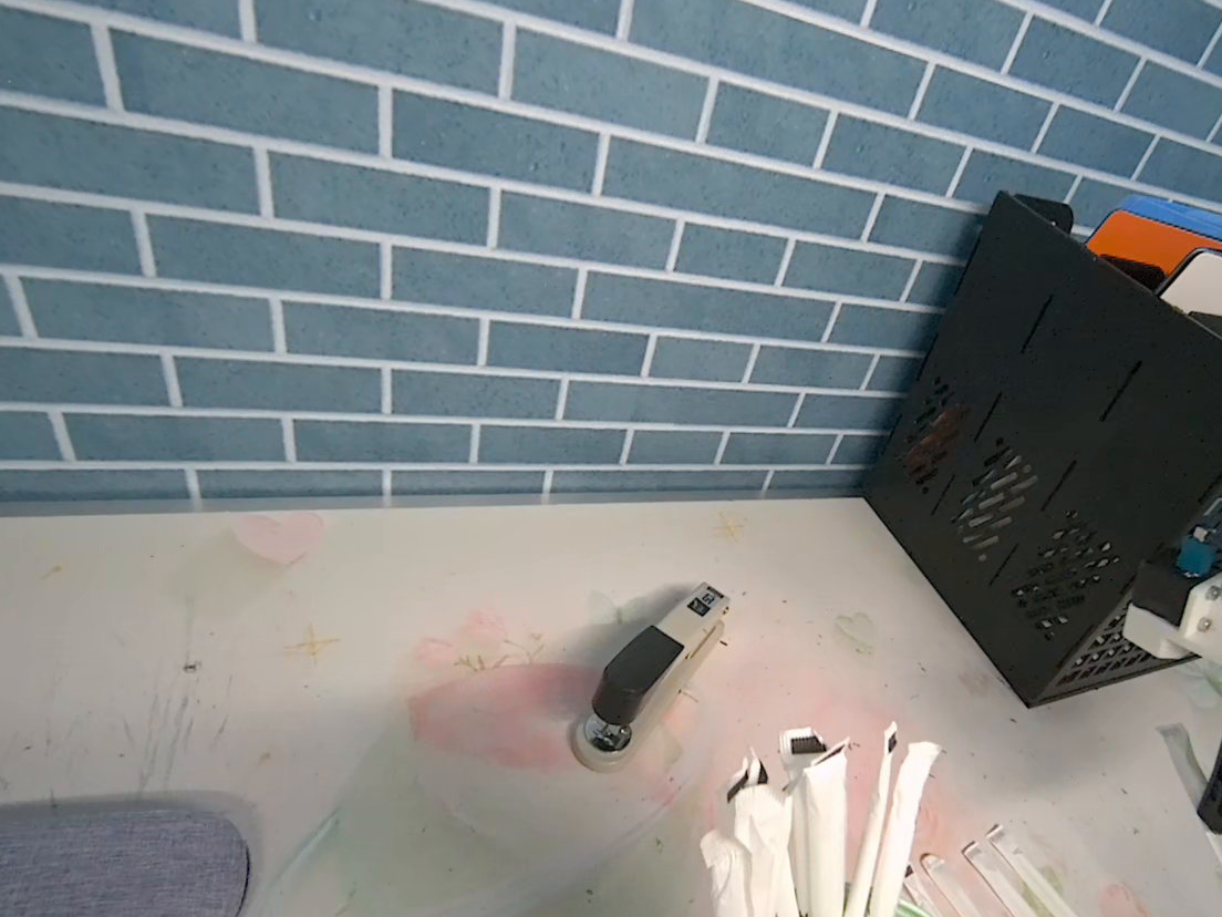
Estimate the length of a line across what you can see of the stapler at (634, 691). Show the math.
Physical span ~ 13.5 cm
Endpoints: (582, 764), (711, 586)
Span in pixels = sqrt((711 - 582)**2 + (764 - 586)**2) = 220 px
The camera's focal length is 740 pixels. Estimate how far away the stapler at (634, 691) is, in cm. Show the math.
Distance = focal length * physical span / span in pixels = 740 * 13.5 / 220 = 45.4 cm
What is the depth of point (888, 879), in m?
0.211
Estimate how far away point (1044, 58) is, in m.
0.523
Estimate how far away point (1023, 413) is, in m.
0.550
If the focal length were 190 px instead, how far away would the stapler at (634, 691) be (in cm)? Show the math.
Distance = focal length * physical span / span in pixels = 190 * 13.5 / 220 = 11.7 cm
